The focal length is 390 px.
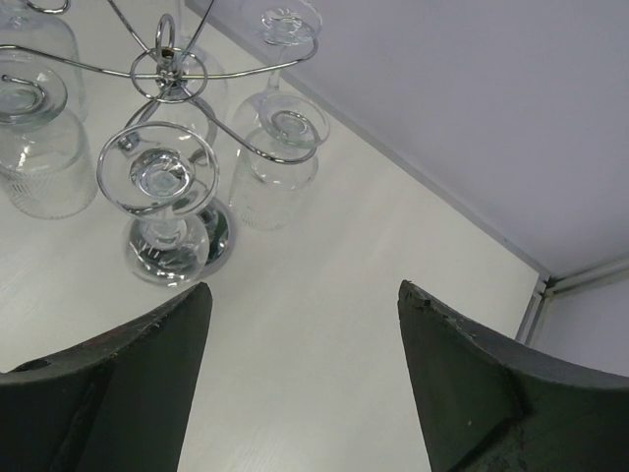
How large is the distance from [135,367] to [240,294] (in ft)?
1.60

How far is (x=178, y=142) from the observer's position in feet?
0.81

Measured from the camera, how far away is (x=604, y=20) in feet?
1.43

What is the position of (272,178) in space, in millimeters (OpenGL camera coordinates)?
(-33, 48, -303)

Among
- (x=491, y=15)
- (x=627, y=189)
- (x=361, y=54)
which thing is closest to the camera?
(x=491, y=15)

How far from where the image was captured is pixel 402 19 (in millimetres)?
562

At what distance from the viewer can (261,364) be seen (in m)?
0.53

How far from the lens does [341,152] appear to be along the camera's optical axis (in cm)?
71.1

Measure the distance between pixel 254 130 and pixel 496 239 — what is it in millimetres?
601

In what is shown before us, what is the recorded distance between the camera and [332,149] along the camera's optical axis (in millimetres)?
709

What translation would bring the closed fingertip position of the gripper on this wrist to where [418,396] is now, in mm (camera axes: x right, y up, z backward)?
(37, -30, 28)

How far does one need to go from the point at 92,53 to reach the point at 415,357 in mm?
762

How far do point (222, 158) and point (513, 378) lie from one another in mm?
625

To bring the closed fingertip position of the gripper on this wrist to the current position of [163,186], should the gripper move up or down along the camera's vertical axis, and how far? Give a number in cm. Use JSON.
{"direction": "up", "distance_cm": 5.3}

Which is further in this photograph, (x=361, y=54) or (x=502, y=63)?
(x=361, y=54)

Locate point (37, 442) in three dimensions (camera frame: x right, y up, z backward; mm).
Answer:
(-41, -30, -56)

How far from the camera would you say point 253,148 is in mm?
276

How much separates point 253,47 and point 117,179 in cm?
62.7

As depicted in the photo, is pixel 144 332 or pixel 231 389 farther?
pixel 231 389

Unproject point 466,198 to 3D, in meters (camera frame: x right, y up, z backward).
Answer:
(0.290, 0.079, -0.733)

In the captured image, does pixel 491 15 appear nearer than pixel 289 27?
No

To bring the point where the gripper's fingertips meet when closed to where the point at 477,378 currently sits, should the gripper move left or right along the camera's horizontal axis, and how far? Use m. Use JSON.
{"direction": "right", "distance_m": 0.037}

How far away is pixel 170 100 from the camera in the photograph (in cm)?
28.4

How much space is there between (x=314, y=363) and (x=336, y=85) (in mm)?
497

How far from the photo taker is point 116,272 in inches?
20.90

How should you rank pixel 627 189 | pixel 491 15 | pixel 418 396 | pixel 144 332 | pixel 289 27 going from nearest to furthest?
1. pixel 144 332
2. pixel 418 396
3. pixel 289 27
4. pixel 491 15
5. pixel 627 189

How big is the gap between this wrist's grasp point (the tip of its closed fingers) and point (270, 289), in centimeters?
43.7
